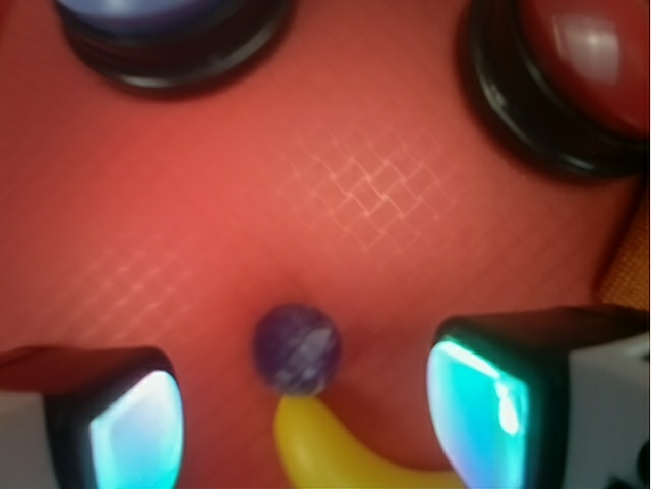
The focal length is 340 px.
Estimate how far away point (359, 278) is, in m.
0.11
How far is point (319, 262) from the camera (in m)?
0.11
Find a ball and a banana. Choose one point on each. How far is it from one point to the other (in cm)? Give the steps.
Ball: pixel (297, 341), depth ≈ 8.5 cm
Banana: pixel (321, 455), depth ≈ 8.9 cm
Offset in the image plane ≈ 3.4 cm
Depth offset = 8.9 - 8.5 = 0.4 cm
Distance = √(offset in the image plane² + depth offset²) = √(3.4² + 0.4²) = 3.4 cm
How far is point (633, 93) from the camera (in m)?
0.08
